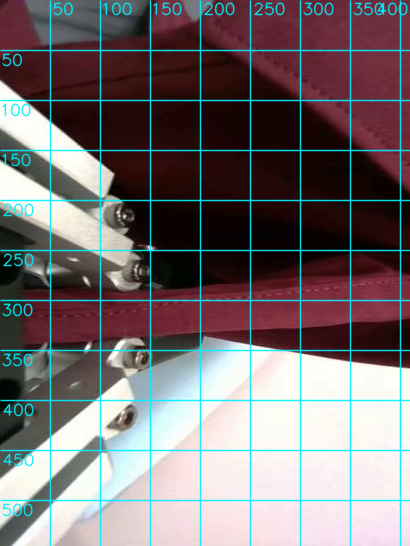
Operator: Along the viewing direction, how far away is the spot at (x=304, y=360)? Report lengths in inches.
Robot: The depth at the spot at (x=304, y=360) is 24.2 inches.
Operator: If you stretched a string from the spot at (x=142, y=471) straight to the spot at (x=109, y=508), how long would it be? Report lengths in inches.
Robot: distance from the spot at (x=142, y=471) to the spot at (x=109, y=508) is roughly 3.5 inches
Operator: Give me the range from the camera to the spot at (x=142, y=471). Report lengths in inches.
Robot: The spot at (x=142, y=471) sits 20.8 inches from the camera.
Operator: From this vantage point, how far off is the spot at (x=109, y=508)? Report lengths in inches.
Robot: The range from the camera to the spot at (x=109, y=508) is 20.9 inches.
